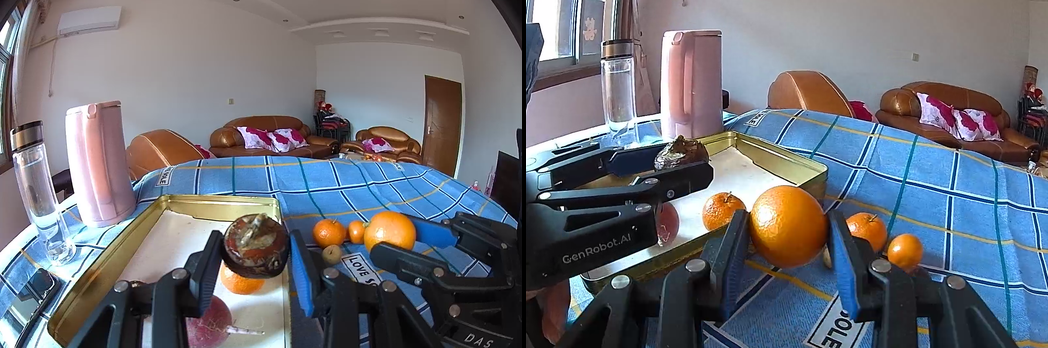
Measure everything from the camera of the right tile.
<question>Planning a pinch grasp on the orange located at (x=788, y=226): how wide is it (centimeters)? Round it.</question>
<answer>3</answer>
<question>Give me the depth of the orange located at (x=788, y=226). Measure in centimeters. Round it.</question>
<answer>10</answer>
